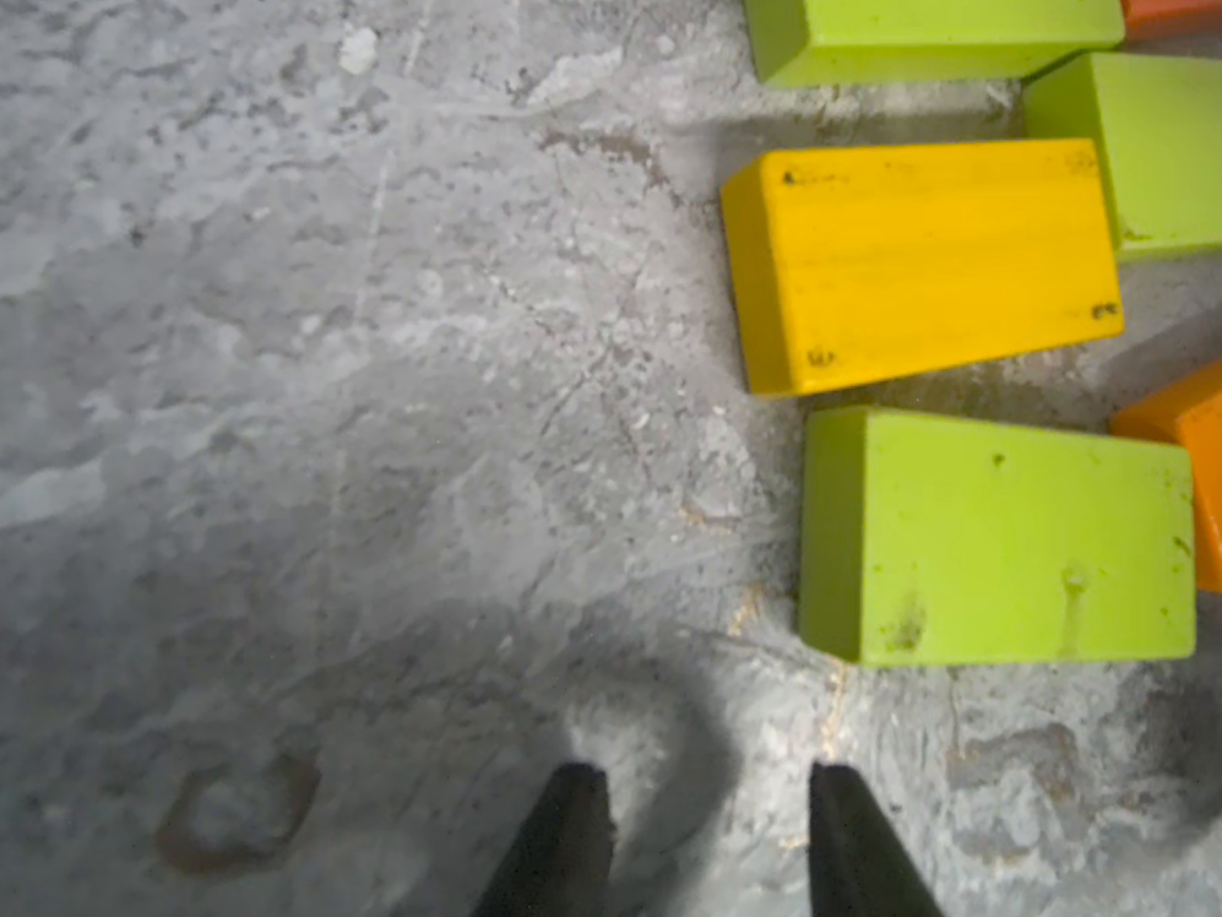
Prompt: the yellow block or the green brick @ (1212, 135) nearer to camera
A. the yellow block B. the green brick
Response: A.

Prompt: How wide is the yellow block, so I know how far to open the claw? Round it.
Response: 0.03 m

